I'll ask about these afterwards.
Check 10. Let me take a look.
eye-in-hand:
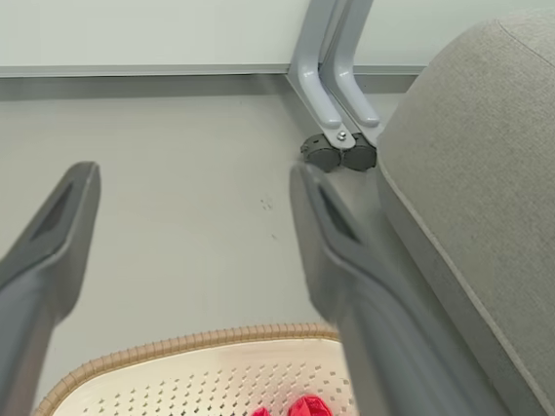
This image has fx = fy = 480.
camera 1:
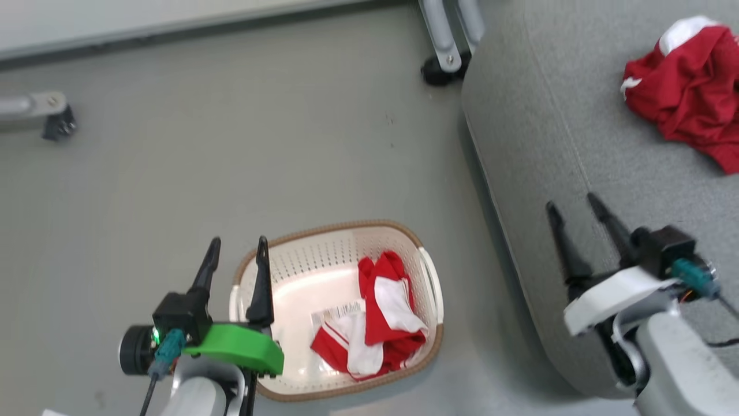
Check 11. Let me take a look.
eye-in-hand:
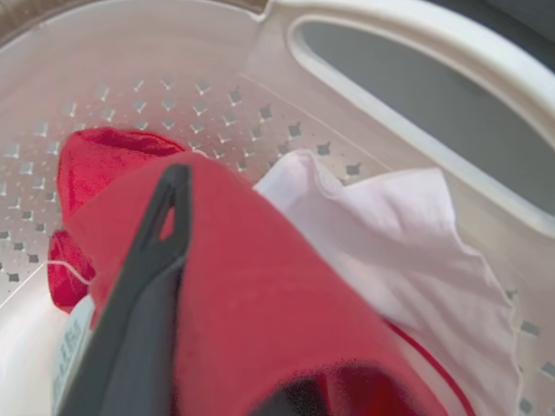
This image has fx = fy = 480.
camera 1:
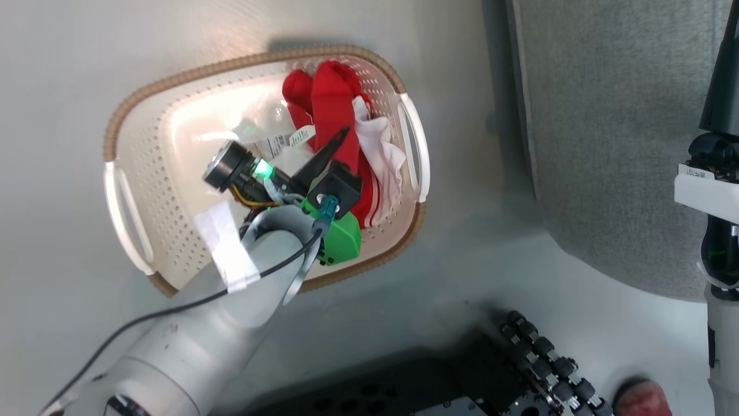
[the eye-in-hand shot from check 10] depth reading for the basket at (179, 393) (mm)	426
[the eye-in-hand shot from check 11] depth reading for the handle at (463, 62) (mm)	122
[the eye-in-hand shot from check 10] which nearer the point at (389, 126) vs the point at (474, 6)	point at (389, 126)
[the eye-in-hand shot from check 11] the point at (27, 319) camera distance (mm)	231
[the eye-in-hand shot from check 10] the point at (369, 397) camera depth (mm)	77
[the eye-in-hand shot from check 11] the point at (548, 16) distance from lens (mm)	281
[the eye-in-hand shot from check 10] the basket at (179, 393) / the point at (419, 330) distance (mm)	393
